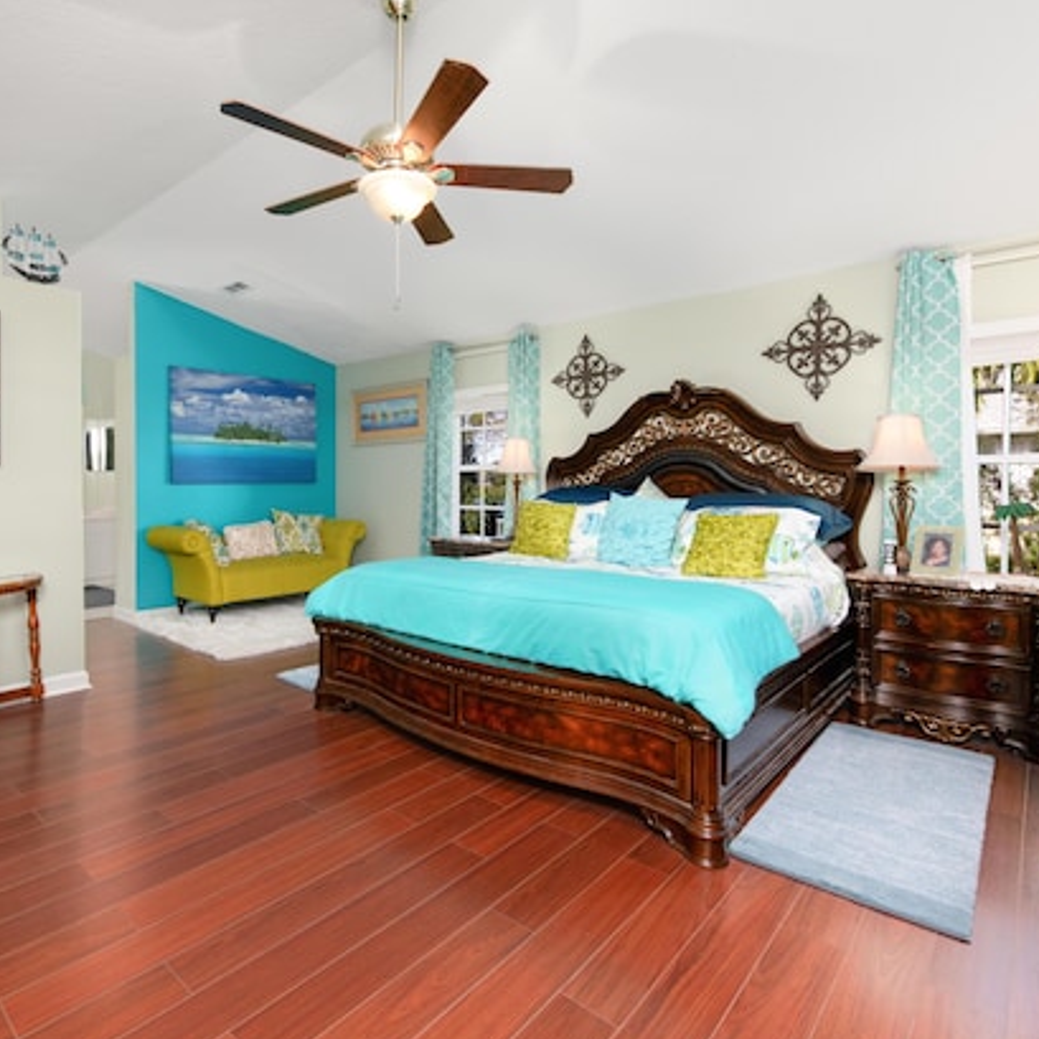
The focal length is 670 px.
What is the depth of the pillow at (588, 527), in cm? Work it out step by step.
Edges: (593, 503), (581, 561)
Physical size ≈ 38.1 cm
Size in pixels = √((593 − 581)² + (561 − 503)²) = 59 px
Distance = focal length × physical size ÷ size in pixels = 670 × 38.1 ÷ 59 = 432.7 cm
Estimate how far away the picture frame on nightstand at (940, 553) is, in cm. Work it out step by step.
Edges: (911, 553), (963, 553)
Physical size ≈ 27.9 cm
Size in pixels = 963 − 911 = 52 px
Distance = focal length × physical size ÷ size in pixels = 670 × 27.9 ÷ 52 = 359.5 cm
